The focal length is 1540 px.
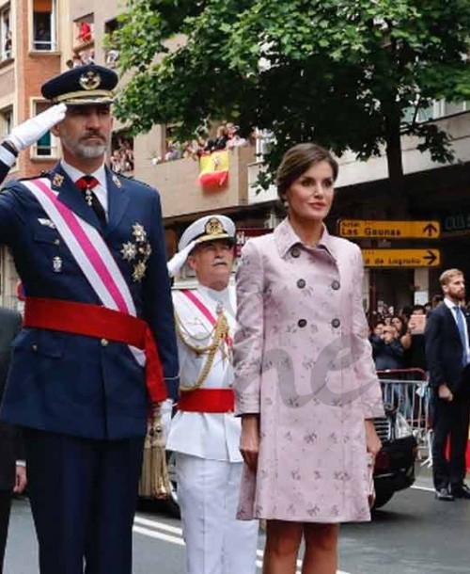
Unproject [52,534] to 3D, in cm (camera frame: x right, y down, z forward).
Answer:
(-62, 84, 520)

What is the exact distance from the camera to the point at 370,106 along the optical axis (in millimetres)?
23047

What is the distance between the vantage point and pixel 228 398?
7.29 metres

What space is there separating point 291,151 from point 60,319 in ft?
4.01

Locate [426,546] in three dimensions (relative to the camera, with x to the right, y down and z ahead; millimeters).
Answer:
(1350, 1828, 10875)

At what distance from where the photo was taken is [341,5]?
853 inches

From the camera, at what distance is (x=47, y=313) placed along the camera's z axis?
17.4 feet

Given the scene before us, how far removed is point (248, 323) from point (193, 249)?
1708 mm

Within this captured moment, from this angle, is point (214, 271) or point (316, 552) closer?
point (316, 552)

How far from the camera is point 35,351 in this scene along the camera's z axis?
531 cm

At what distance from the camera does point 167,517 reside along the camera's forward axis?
12.7 metres

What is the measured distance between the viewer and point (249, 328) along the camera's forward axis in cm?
576

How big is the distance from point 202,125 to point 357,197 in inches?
241

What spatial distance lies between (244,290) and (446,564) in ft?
15.3

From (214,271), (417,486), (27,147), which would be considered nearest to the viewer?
(27,147)

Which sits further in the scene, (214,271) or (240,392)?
(214,271)

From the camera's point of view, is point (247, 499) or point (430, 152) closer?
point (247, 499)

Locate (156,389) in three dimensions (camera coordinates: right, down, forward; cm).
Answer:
(-28, 36, 544)

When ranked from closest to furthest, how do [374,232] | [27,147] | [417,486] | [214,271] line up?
[27,147] → [214,271] → [417,486] → [374,232]

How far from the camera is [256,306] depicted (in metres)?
5.77

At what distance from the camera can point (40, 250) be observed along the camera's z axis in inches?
209

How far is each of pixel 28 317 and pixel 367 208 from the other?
25023 mm

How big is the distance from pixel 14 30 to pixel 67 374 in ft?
143
